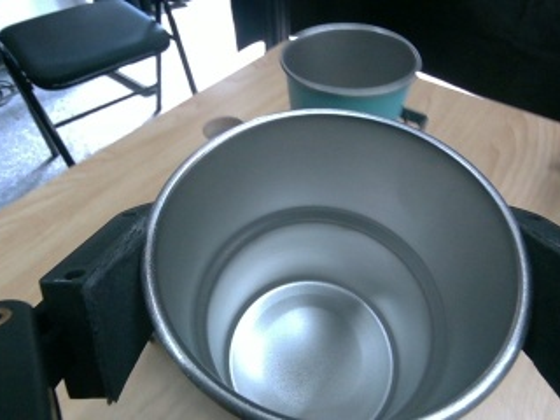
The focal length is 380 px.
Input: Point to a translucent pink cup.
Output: Translucent pink cup not visible.
